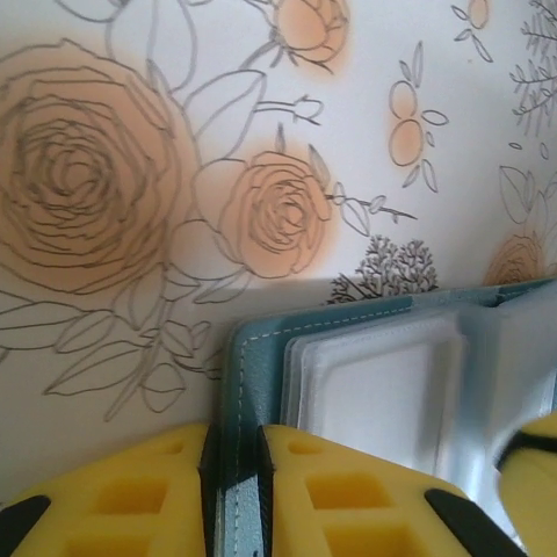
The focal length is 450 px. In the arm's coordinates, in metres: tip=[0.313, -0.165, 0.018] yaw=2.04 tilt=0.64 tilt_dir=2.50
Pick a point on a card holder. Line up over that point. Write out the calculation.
Card holder: pixel (245, 383)
Spot straight below the gripper: (237, 444)
Error right in the image ≈ 0.001 m
Error up in the image ≈ 0.014 m
Image right, in the arm's axes = (cos(yaw), sin(yaw)) = (cos(2.04), sin(2.04)) = (-0.452, 0.892)
Image up, in the arm's axes = (-sin(yaw), cos(yaw)) = (-0.892, -0.452)
Move = error right × image right + error up × image up = 0.001 × (-0.452, 0.892) + 0.014 × (-0.892, -0.452) = (-0.013, -0.005) m
Target = tip + move = (0.313, -0.165) + (-0.013, -0.005) = (0.300, -0.170) m
Distance to move = √((-0.013)² + (-0.005)²) = 0.014 m
Lined up already (within 0.02 m)? 0.014 < 0.02, so yes
